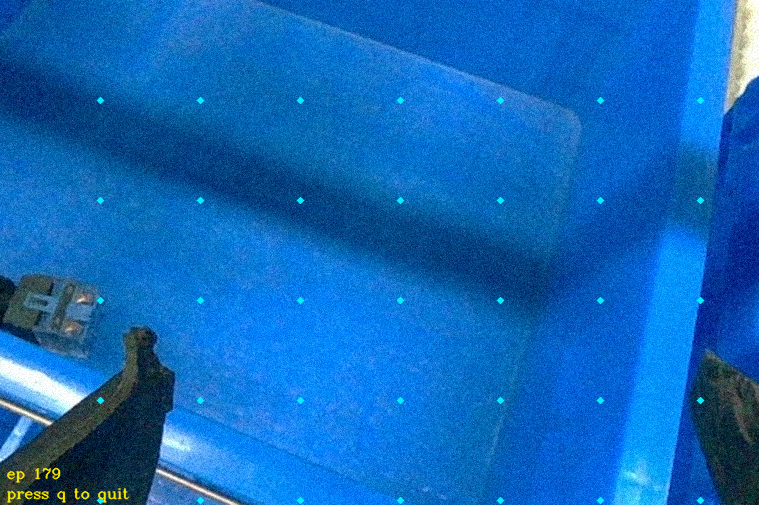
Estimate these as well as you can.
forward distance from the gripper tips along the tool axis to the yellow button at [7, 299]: 17 centimeters
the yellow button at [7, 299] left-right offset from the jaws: Left: 19 centimeters
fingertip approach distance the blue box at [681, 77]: 19 centimeters
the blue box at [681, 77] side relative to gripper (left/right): Right
